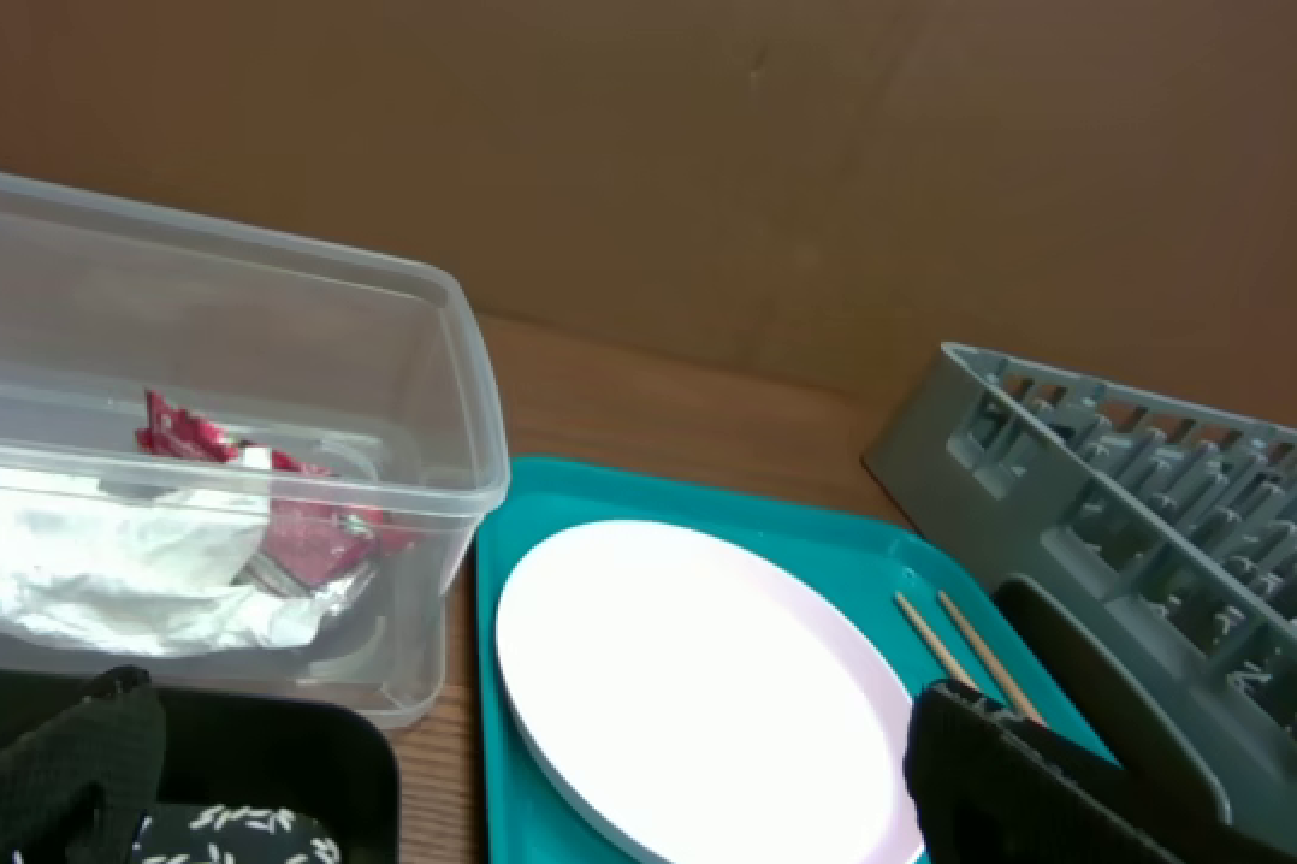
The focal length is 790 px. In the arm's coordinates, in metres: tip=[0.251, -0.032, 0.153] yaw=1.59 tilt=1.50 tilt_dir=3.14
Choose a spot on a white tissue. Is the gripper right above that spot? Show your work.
White tissue: pixel (68, 566)
Going straight down, the gripper lands: below the image
Error right in the image ≈ -0.118 m
Error up in the image ≈ 0.125 m
Image right, in the arm's axes = (cos(yaw), sin(yaw)) = (cos(1.59), sin(1.59)) = (-0.019, 1.000)
Image up, in the arm's axes = (-sin(yaw), cos(yaw)) = (-1.000, -0.019)
Move = error right * image right + error up * image up = -0.118 * (-0.019, 1.000) + 0.125 * (-1.000, -0.019) = (-0.123, -0.120) m
Target = tip + move = (0.251, -0.032) + (-0.123, -0.120) = (0.128, -0.152) m
Length of the move = sqrt((-0.123)^2 + (-0.120)^2) = 0.172 m
Lined up (within 0.02 m)? 0.172 >= 0.02, so no
